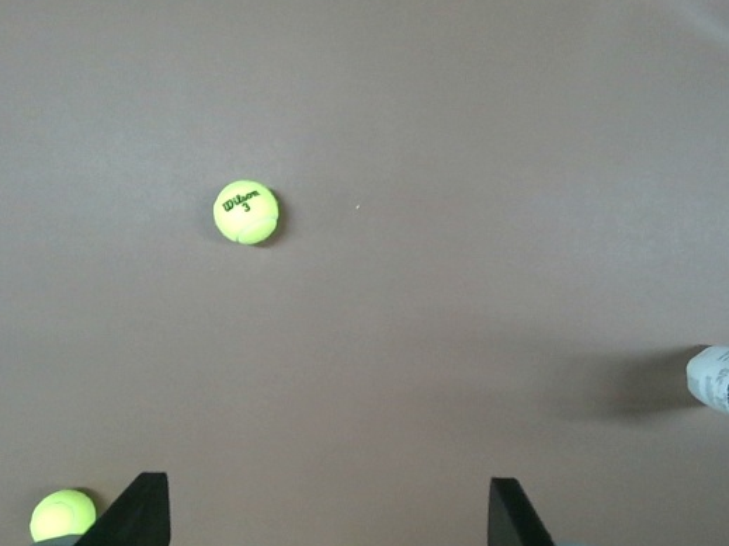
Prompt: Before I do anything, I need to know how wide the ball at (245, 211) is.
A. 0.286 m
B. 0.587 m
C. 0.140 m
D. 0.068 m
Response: D

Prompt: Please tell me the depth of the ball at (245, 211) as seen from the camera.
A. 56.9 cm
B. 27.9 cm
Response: A

